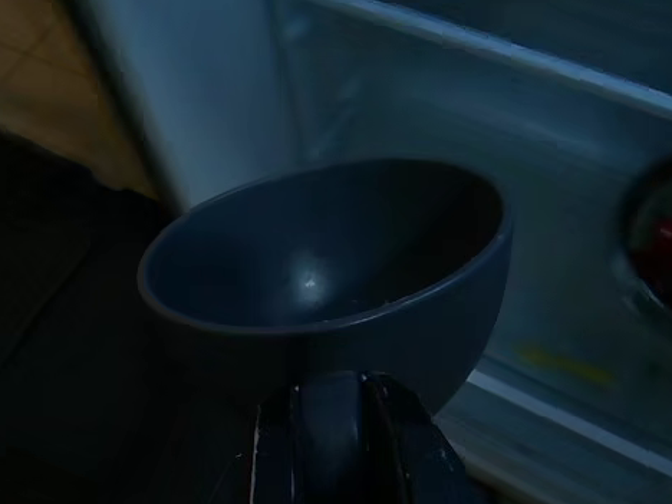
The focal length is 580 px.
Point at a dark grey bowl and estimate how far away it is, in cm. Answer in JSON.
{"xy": [356, 266], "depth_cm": 18.3}
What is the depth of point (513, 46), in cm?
29.9
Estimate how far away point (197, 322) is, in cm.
11.3
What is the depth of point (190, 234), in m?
0.170
